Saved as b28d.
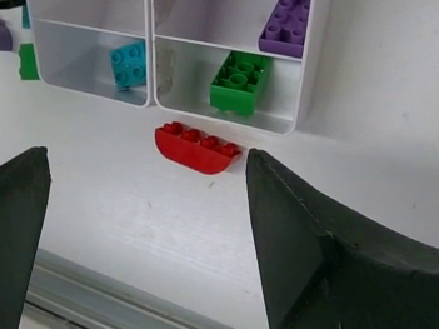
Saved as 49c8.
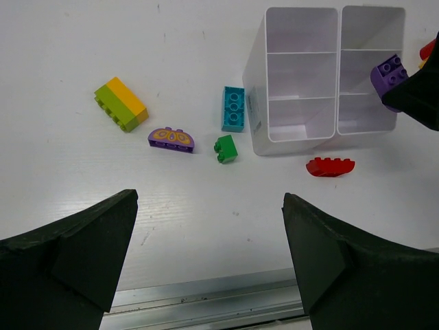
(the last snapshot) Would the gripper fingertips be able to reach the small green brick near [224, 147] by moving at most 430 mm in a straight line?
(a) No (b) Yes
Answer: b
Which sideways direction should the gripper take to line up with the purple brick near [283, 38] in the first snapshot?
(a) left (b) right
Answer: b
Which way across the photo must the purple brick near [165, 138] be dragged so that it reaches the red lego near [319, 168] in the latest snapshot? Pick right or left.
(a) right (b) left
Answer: a
